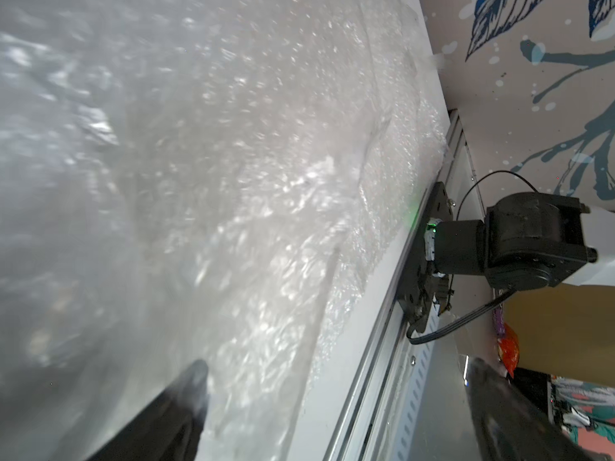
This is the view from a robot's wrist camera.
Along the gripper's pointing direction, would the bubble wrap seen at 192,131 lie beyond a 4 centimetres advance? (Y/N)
Y
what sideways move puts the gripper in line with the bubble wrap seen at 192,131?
left 6.8 centimetres
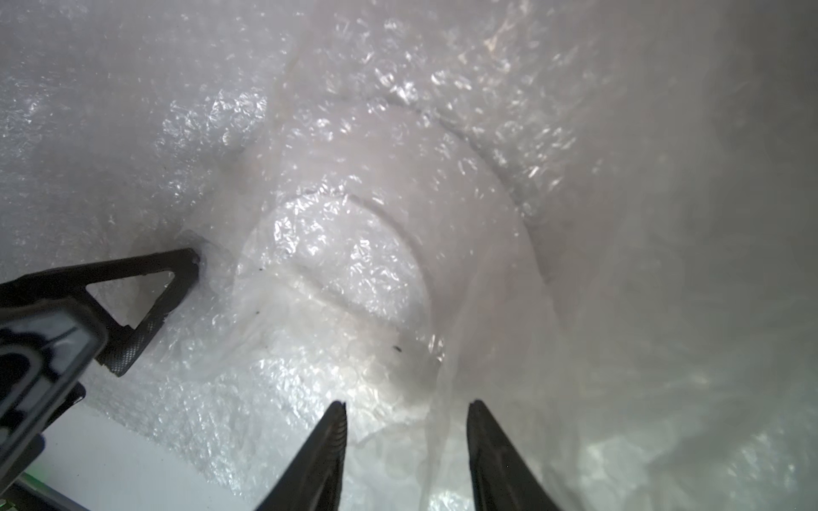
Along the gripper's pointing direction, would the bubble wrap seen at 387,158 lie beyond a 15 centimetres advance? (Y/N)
N
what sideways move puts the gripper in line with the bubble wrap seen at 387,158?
left 1.0 centimetres
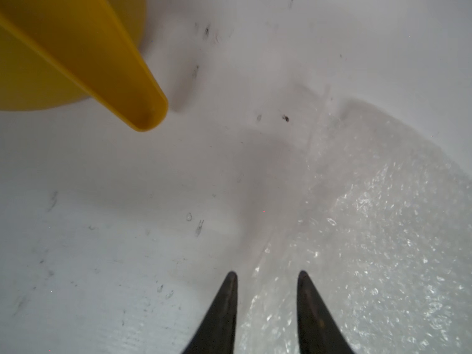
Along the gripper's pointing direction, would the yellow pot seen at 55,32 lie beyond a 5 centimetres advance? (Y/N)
N
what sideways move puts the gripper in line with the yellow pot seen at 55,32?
left 7.2 centimetres
